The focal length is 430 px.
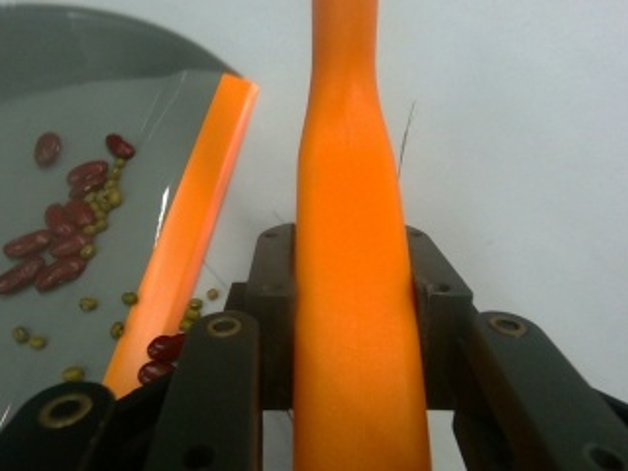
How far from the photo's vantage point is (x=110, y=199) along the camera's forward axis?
0.544 ft

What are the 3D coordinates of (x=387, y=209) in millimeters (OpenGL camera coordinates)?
(16, 6, -91)

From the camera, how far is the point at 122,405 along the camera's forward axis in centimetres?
6.3

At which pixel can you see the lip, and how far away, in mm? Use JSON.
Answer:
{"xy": [191, 207], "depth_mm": 162}

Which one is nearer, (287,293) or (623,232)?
(287,293)

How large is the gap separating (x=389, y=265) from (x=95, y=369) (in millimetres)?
110

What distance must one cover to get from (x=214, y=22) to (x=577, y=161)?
0.183m

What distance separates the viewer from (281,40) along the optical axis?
0.690 feet

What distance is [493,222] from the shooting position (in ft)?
0.563

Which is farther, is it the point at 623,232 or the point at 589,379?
the point at 623,232

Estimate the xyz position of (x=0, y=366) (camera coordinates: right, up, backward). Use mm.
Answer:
(-103, -43, -137)

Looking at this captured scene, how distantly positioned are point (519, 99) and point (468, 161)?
0.048m

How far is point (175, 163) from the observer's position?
0.176m

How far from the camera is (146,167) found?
17.4 centimetres

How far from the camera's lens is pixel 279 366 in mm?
78

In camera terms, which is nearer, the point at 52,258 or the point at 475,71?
the point at 52,258

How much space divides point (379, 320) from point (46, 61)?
20.7cm

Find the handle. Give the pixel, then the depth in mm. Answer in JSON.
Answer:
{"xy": [354, 244], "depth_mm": 87}

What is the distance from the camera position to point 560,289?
16.1cm
